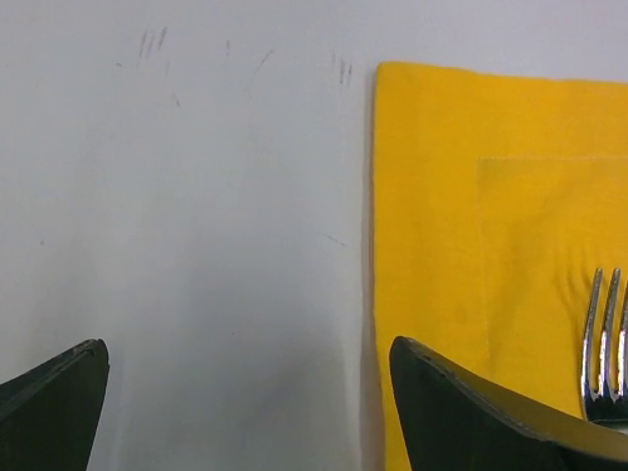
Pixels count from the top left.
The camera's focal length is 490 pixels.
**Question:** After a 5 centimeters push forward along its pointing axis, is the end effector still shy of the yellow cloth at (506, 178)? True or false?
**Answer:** True.

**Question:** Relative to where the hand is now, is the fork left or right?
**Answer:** Looks like right.

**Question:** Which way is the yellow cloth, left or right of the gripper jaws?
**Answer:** Right, that's it.

